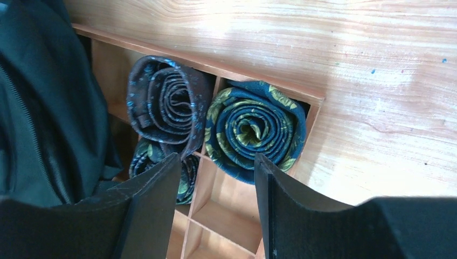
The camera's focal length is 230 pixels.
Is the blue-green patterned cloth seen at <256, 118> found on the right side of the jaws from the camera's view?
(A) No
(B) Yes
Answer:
B
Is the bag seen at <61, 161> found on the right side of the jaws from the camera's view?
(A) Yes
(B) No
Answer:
B
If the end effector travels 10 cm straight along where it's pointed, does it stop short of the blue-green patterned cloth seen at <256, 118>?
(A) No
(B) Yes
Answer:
A
